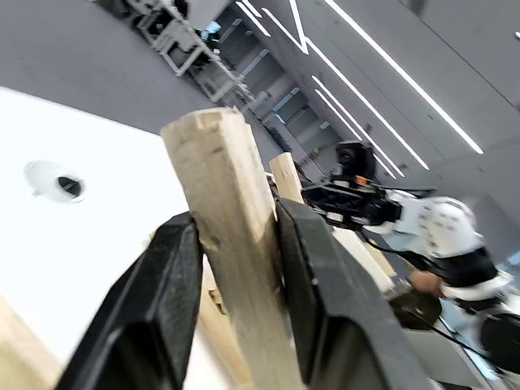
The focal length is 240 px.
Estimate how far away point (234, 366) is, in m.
0.278
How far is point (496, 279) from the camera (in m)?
0.309
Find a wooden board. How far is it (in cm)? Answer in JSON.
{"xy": [212, 149], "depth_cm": 7.2}
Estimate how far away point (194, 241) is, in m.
0.078
